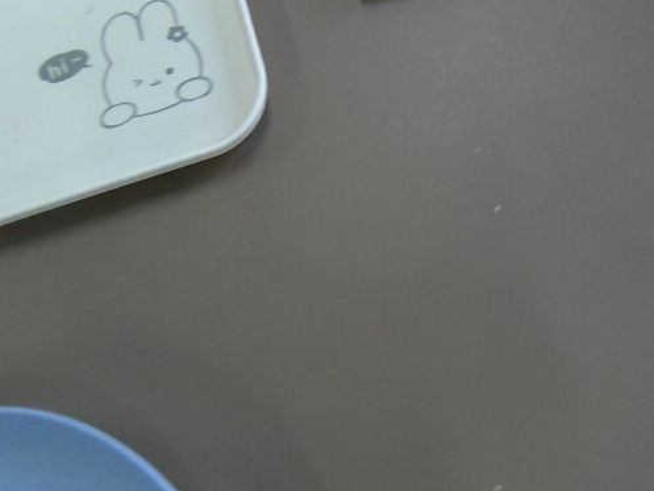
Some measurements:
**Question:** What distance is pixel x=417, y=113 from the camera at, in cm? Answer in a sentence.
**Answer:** The distance between the lens and pixel x=417, y=113 is 28 centimeters.

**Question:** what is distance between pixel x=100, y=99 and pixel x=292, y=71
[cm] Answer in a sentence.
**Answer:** The distance from pixel x=100, y=99 to pixel x=292, y=71 is 10 centimeters.

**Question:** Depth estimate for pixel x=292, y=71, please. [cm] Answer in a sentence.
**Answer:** The range from the camera to pixel x=292, y=71 is 30 centimeters.

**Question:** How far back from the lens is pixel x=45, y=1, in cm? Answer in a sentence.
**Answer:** The depth of pixel x=45, y=1 is 34 centimeters.

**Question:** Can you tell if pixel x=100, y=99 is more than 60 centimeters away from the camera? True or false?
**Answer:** False

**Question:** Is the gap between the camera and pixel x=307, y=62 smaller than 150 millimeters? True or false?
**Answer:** False

